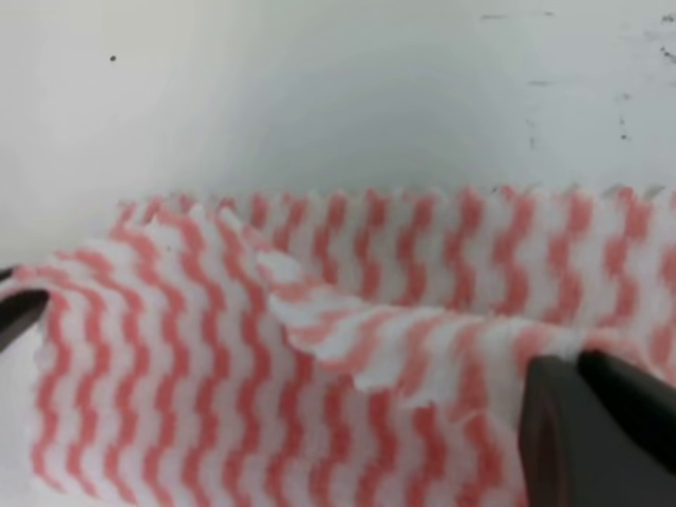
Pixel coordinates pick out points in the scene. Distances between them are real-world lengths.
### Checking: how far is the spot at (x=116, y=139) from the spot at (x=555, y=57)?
Roughly 0.153 metres.

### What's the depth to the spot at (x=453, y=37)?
It's roughly 0.201 metres from the lens.

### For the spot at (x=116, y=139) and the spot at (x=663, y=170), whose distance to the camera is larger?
The spot at (x=116, y=139) sits farther back.

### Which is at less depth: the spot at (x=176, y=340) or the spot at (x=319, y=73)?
It's the spot at (x=176, y=340).

